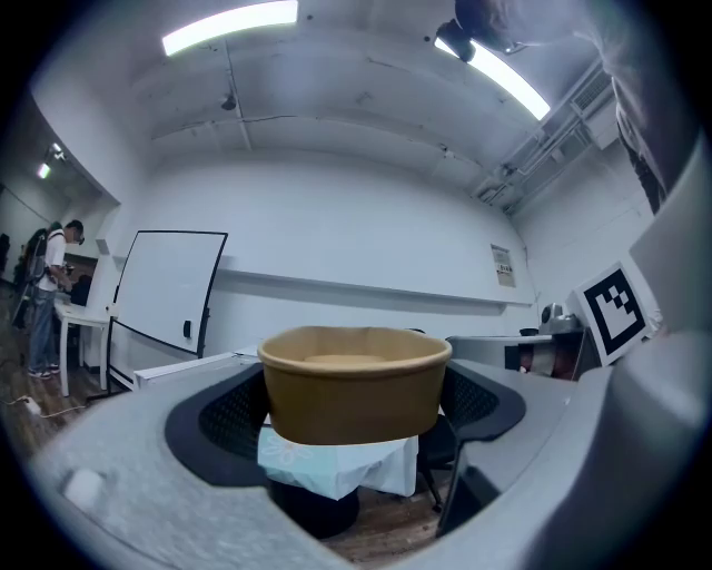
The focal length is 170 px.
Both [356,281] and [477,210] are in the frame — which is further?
[477,210]

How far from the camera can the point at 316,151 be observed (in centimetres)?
171.5

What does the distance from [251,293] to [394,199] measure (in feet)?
5.560

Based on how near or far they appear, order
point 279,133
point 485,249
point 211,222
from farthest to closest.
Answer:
point 485,249 → point 279,133 → point 211,222

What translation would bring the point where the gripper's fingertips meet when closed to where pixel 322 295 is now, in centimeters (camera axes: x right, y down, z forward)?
(-29.8, 5.6, 130.9)

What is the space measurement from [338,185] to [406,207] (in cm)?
76.5

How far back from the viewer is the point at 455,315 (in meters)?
1.614

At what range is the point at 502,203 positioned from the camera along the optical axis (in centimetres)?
208.8

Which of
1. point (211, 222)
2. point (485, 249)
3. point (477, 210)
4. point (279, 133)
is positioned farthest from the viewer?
point (477, 210)

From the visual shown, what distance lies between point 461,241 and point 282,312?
2025mm

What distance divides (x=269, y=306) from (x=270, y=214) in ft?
2.730

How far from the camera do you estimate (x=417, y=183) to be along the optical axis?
1.877m

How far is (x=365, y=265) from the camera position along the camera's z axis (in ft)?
4.628

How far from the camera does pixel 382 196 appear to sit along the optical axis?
1679 millimetres

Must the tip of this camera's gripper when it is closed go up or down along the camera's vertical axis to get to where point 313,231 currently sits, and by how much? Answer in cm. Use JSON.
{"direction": "up", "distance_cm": 50.7}

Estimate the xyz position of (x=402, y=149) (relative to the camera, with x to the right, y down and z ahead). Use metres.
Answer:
(0.554, -1.599, 1.667)

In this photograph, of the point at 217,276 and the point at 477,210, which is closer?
the point at 217,276

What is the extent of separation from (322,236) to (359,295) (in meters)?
0.615

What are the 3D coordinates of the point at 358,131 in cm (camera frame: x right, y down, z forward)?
(3.2, -167.7, 149.2)

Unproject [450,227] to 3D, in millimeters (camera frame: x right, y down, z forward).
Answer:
(1099, -647, 1763)

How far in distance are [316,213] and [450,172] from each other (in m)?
1.890

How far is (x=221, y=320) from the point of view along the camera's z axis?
1.197 metres

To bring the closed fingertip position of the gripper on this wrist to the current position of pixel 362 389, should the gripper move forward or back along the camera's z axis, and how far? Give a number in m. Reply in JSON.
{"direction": "back", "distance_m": 0.057}

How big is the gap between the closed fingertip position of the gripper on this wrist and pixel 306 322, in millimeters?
1325

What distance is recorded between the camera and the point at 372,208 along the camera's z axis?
1.600 meters

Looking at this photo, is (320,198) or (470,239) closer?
(320,198)

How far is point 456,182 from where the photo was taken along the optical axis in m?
1.992
